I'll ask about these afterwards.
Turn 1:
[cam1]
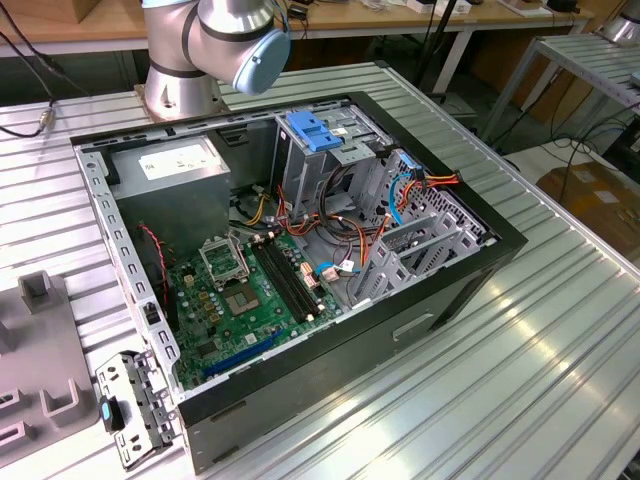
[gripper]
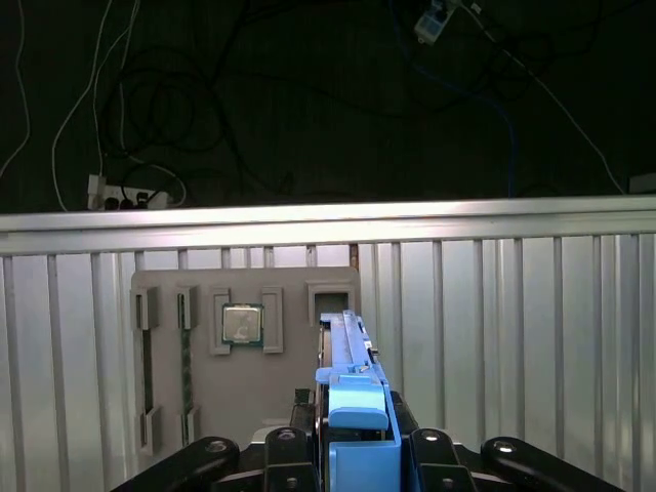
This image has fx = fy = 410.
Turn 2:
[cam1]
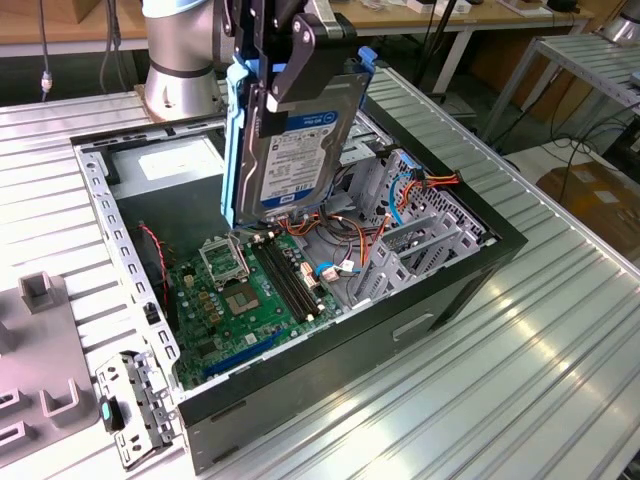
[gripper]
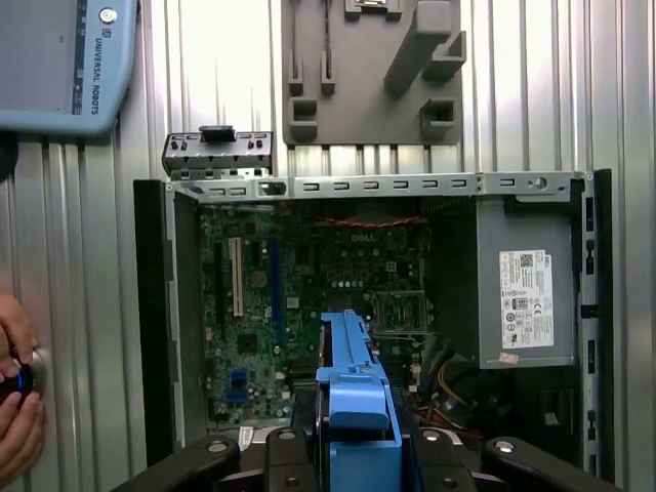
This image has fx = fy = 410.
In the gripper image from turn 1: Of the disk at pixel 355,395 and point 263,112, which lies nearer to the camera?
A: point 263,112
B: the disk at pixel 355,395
B
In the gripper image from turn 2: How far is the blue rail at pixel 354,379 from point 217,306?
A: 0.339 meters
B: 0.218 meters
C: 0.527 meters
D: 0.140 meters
A
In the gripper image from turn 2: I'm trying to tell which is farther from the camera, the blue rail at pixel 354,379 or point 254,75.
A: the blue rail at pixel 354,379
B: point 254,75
B
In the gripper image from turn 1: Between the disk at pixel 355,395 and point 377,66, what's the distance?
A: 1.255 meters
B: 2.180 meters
A
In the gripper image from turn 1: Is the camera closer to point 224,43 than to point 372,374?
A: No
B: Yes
A
